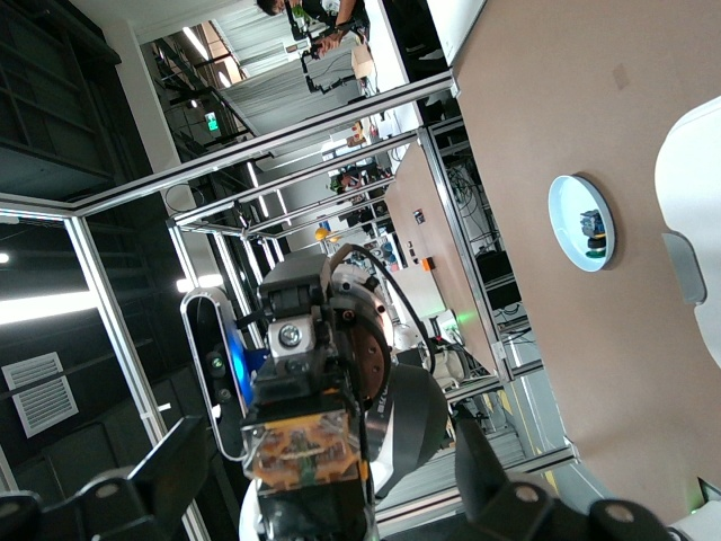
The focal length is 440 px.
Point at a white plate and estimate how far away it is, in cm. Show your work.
Pixel: (575, 196)
Edges: (566, 176), (597, 269)
Span in the image = sqrt((597 - 566)^2 + (269 - 176)^2) = 98 px
Physical span: about 17.5 cm
Distance = focal length * physical span / span in the image = 440 * 17.5 / 98 = 78.6 cm
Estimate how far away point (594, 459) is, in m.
1.15
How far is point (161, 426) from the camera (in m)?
1.29
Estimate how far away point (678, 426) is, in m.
0.72
